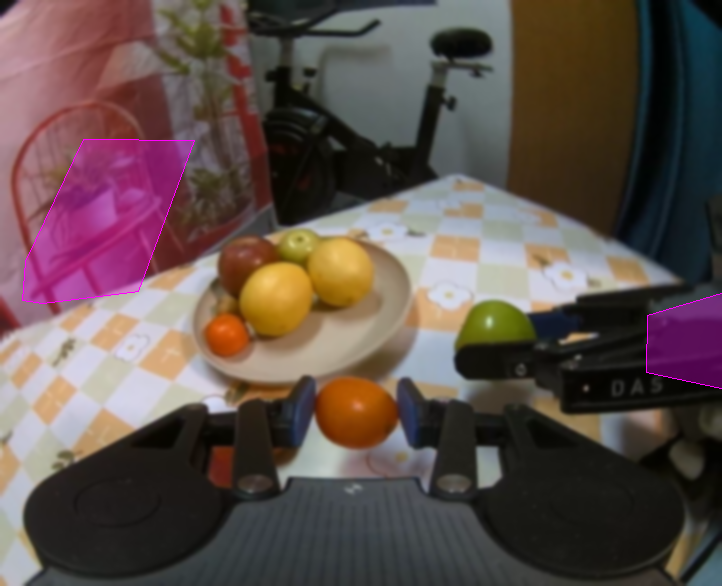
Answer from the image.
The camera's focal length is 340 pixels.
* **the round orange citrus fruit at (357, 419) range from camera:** 136 mm
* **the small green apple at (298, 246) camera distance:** 328 mm
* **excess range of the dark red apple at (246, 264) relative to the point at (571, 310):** 111 mm
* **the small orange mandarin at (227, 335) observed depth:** 264 mm
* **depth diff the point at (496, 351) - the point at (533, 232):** -240 mm
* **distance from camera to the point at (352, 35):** 1034 mm
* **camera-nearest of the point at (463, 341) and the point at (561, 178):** the point at (463, 341)
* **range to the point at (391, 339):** 286 mm
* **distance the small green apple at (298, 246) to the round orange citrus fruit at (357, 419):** 227 mm
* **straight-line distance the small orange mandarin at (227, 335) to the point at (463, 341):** 184 mm
